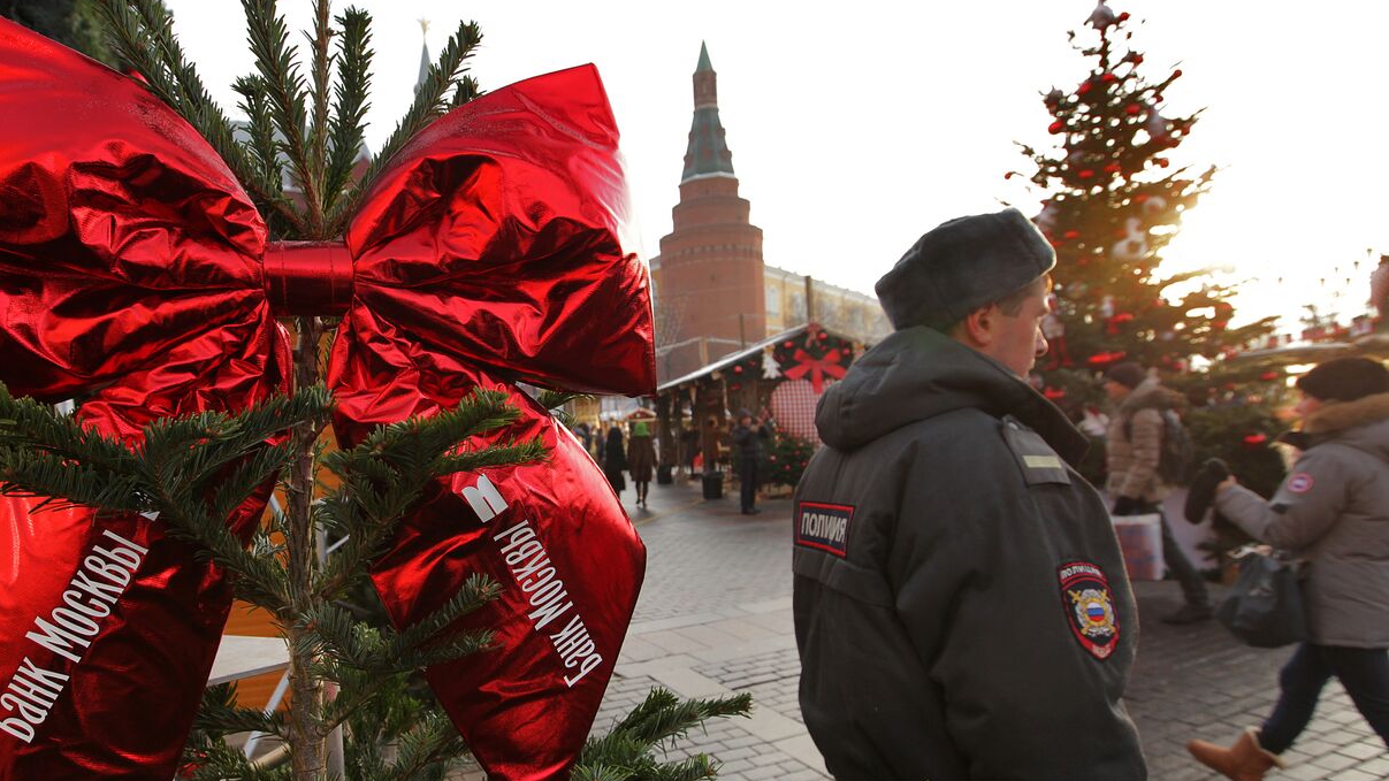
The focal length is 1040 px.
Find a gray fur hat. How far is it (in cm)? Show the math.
Location: (962, 269)
Opposite edges: (880, 306), (1042, 234)
Apparent span = sqrt((1042 - 880)^2 + (306 - 234)^2) = 177 px
Actual span ≈ 28.4 cm
Depth = focal length * actual span / apparent span = 1040 * 28.4 / 177 = 166.9 cm
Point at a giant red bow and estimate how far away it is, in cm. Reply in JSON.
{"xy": [184, 328], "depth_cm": 96.7}
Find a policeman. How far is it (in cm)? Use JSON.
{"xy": [967, 576], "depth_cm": 145.6}
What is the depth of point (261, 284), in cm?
99.3
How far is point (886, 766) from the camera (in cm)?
161.0
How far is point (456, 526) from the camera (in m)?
1.020
